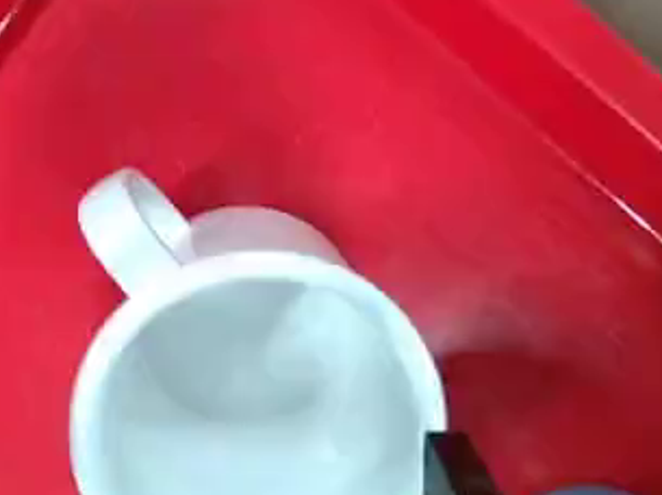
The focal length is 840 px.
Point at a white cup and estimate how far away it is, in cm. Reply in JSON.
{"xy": [257, 398], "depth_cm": 22.1}
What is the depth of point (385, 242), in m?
0.23
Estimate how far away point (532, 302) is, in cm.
23.8
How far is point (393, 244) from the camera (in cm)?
23.4
